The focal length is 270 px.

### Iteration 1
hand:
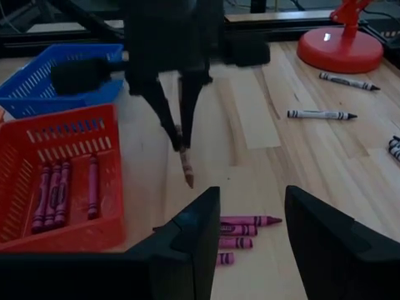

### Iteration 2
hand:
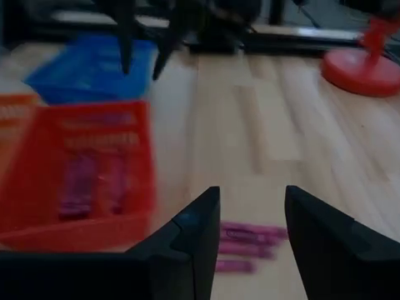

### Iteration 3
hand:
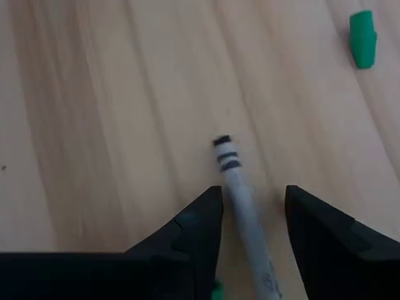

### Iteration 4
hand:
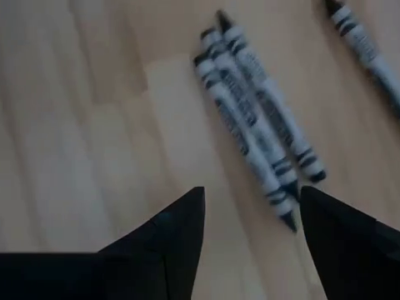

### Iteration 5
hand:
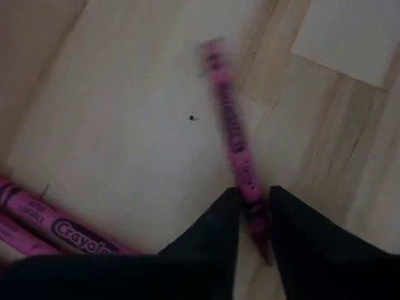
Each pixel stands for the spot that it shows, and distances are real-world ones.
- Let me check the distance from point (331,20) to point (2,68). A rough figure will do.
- 14 cm
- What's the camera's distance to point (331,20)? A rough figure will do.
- 11 cm
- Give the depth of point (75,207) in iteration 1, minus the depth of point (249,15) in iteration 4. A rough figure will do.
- 14 cm
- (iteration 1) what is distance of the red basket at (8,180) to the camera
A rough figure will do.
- 26 cm
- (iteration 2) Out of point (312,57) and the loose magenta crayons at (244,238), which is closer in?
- the loose magenta crayons at (244,238)
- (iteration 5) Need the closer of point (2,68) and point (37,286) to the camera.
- point (37,286)
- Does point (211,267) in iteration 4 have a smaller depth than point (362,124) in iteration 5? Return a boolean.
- false
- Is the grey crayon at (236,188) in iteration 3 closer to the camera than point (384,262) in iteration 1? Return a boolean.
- false
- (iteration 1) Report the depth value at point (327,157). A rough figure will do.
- 29 cm
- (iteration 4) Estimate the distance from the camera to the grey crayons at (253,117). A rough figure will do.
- 12 cm
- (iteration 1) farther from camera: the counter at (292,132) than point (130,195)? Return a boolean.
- true
